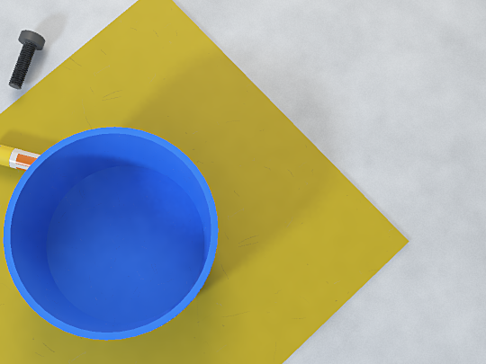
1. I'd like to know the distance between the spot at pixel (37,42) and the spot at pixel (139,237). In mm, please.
166
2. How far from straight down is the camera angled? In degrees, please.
13
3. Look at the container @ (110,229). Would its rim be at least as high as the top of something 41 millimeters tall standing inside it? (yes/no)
Yes.
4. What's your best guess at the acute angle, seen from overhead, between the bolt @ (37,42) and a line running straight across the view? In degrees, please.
74
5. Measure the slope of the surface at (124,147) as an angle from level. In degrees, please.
85
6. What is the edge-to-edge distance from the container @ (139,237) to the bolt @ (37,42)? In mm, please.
79
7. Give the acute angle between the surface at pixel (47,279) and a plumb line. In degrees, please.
7
